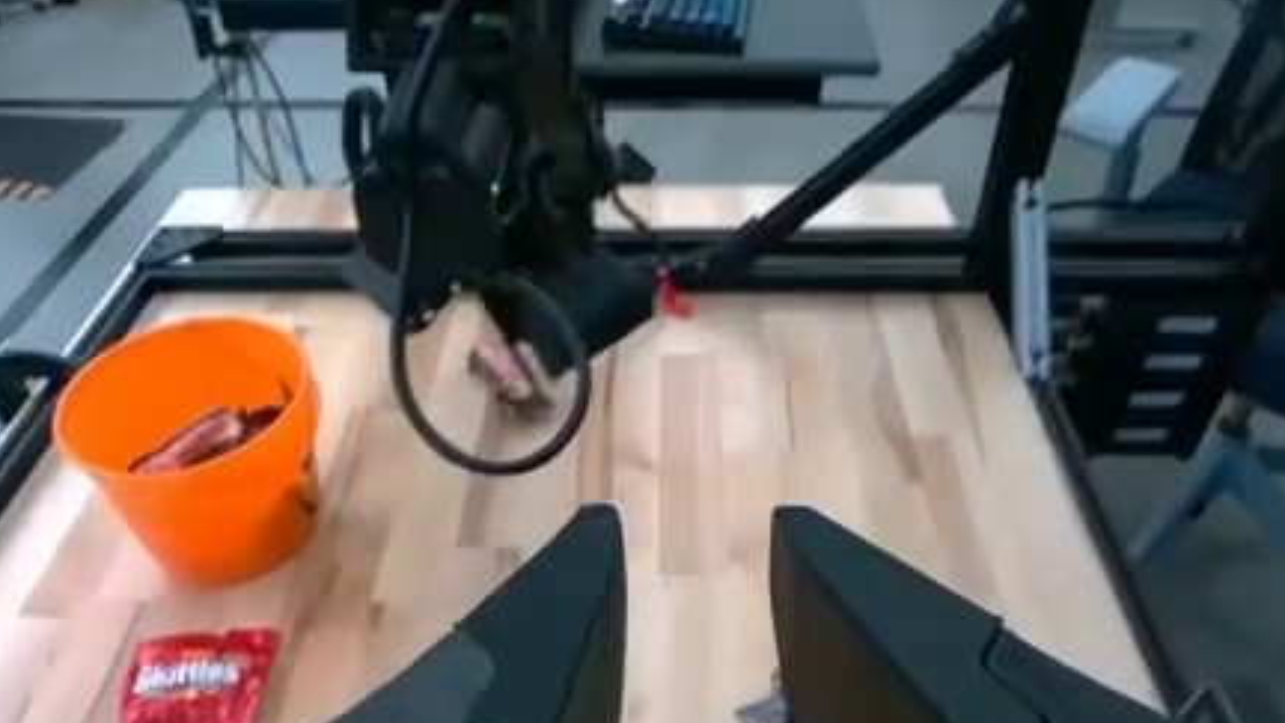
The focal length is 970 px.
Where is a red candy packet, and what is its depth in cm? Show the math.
Pixel: (197, 670)
Endpoints: (126, 682), (266, 682)
Size in pixels = 266 - 126 = 140 px
Real size: about 7.8 cm
Depth = focal length * real size / size in pixels = 970 * 7.8 / 140 = 54.0 cm
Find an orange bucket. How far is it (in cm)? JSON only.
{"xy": [224, 516], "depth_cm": 55.6}
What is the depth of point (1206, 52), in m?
3.210
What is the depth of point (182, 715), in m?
0.524
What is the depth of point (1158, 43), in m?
3.250
